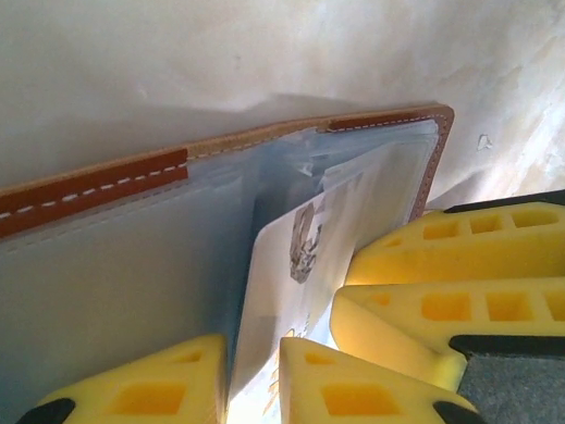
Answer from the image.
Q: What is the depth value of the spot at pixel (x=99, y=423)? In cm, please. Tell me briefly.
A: The camera is separated from the spot at pixel (x=99, y=423) by 5.7 cm.
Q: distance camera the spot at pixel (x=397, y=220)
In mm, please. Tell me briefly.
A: The camera is separated from the spot at pixel (x=397, y=220) by 140 mm.
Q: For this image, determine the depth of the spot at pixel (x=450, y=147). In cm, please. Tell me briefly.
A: The camera sees the spot at pixel (x=450, y=147) at a depth of 15.8 cm.
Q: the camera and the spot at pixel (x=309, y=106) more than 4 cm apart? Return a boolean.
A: true
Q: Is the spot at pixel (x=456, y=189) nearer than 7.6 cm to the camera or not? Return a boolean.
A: false
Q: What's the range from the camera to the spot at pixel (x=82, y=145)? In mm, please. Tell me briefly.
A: The spot at pixel (x=82, y=145) appears at a camera distance of 68 mm.
